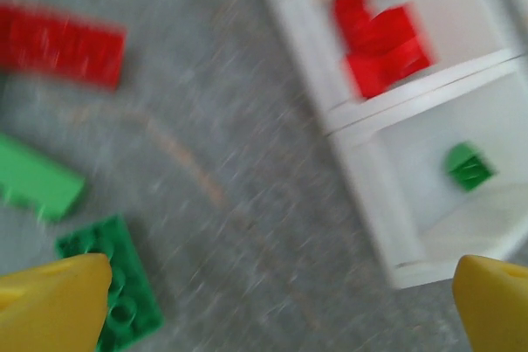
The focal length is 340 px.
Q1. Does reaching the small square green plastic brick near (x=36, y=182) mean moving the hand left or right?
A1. left

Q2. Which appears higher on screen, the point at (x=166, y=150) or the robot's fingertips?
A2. the point at (x=166, y=150)

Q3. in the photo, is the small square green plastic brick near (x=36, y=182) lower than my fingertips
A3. no

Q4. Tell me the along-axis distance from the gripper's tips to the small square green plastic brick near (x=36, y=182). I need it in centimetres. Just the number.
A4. 7.0

